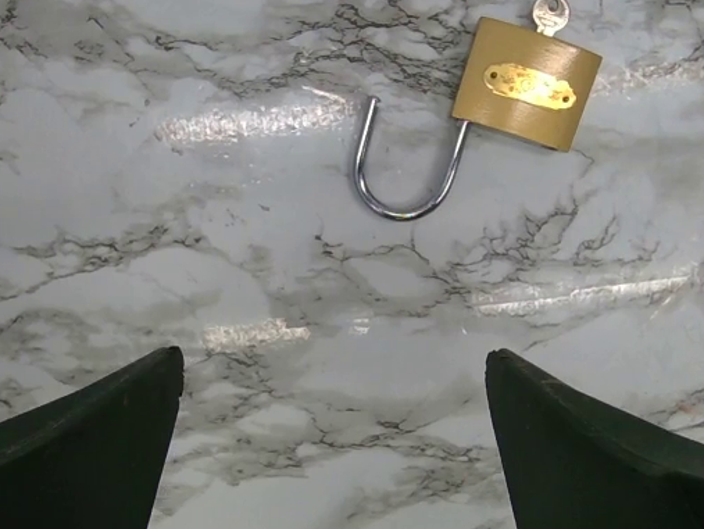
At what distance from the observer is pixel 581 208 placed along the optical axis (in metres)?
0.309

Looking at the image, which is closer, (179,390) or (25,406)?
(179,390)

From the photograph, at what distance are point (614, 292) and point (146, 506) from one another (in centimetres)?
28.6

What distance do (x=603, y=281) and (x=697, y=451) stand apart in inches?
10.26

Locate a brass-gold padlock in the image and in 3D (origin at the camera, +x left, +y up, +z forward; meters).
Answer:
[525, 86], at (-0.087, 0.089, 0.276)

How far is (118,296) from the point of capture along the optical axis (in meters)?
0.304

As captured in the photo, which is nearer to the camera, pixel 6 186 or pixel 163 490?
pixel 6 186

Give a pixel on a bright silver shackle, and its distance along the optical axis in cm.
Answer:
[404,215], 30.0 cm

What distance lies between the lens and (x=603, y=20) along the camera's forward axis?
0.289 m

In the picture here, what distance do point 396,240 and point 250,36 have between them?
0.428ft

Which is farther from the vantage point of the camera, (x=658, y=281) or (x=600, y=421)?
(x=658, y=281)

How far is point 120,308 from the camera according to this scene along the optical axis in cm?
30.6

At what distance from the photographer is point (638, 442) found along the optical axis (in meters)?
0.080

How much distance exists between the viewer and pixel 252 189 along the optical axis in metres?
0.297

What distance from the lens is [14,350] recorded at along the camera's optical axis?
0.307 metres

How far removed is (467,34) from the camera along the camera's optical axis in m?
0.287

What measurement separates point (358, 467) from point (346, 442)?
0.019 metres

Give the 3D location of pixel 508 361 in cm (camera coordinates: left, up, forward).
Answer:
(-3.8, -2.3, 12.9)

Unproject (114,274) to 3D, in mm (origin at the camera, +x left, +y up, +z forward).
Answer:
(132, -6, 302)
